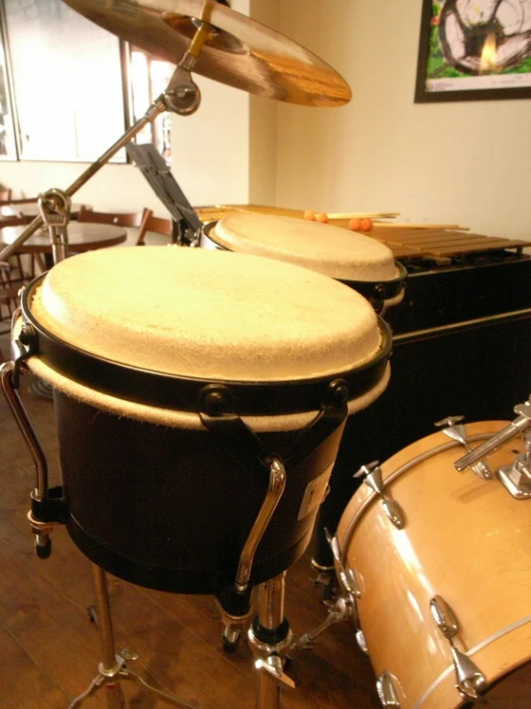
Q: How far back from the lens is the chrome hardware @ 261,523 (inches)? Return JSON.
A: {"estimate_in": 19.0}
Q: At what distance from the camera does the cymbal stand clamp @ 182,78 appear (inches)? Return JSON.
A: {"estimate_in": 31.2}
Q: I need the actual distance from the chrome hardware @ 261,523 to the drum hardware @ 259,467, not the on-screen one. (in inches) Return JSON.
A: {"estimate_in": 1.9}
